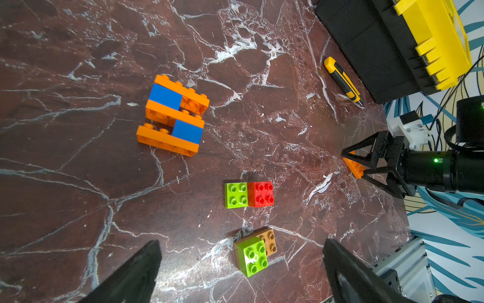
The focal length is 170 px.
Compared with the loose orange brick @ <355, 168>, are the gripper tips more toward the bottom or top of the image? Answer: Bottom.
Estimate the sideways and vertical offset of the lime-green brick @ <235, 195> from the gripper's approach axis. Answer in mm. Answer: Left: 7 mm / down: 70 mm.
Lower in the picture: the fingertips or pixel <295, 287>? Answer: Pixel <295, 287>.
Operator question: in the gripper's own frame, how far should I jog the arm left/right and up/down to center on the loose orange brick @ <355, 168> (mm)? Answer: Right: 264 mm / down: 121 mm.
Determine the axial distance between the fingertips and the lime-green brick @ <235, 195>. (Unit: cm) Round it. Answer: Around 12 cm.
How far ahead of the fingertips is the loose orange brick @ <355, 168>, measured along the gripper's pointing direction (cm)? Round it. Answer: Around 27 cm.
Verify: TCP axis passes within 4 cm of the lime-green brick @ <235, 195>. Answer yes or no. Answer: No.
